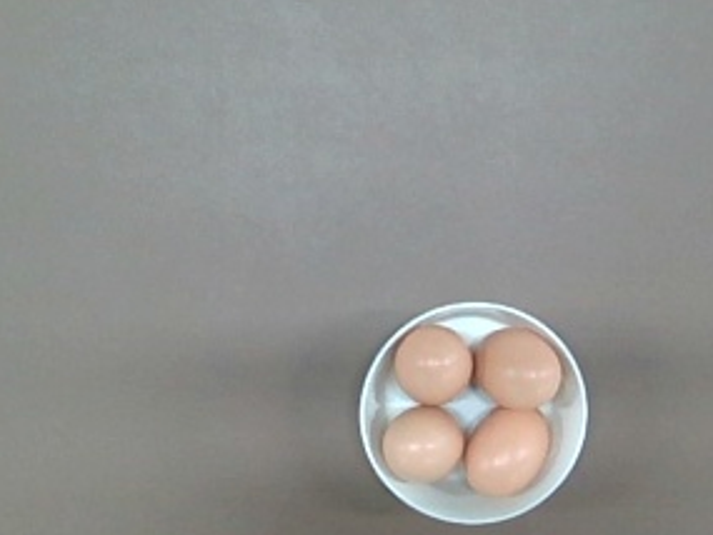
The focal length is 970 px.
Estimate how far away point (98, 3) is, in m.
0.522
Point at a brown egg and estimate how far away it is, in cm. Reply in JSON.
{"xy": [509, 448], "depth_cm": 50.7}
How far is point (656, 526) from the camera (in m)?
0.569
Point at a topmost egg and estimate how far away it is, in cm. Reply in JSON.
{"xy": [431, 356], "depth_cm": 50.1}
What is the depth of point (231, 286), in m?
0.546
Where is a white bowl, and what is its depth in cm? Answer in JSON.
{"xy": [454, 501], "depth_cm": 52.7}
